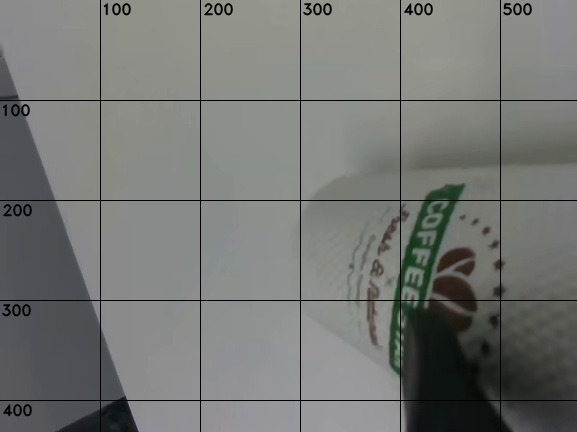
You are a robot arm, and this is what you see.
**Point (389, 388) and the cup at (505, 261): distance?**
16.2 centimetres.

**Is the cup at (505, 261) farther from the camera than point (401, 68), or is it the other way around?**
Point (401, 68).

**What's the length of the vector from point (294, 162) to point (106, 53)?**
17.7 centimetres.

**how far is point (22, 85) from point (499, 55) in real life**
43.2 centimetres.

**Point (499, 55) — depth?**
18.1 centimetres.

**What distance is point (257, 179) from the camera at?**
28.8 centimetres.

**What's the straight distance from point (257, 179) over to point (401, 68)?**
10.6 centimetres.

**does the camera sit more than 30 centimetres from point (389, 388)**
No.

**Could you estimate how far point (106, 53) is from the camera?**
36.4 centimetres.

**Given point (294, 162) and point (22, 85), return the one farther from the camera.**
Point (22, 85).

